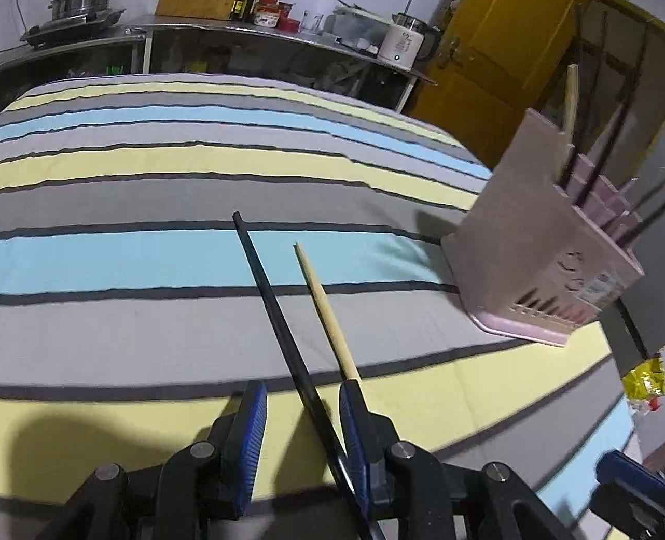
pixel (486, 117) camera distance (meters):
1.48
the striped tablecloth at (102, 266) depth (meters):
0.14
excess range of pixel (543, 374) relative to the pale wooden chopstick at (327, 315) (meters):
0.04
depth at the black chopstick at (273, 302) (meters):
0.16
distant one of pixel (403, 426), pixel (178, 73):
pixel (178, 73)
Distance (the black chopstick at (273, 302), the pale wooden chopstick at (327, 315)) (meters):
0.03
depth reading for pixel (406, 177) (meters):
0.32
